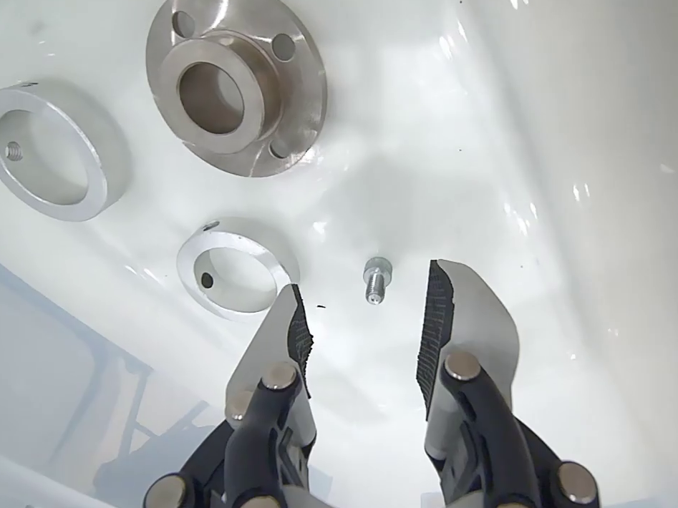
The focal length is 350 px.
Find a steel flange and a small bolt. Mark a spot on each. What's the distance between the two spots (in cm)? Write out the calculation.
Steel flange: pixel (236, 94), depth ≈ 9.7 cm
Small bolt: pixel (376, 280), depth ≈ 14.8 cm
Offset in the image plane ≈ 6.3 cm
Depth offset = 14.8 - 9.7 = 5.1 cm
Total distance = sqrt(offset in the image plane^2 + depth offset^2) = sqrt(6.3^2 + 5.1^2) = 8.1 cm
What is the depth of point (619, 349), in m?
0.181
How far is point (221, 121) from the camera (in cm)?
10.0
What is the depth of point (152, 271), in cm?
16.8
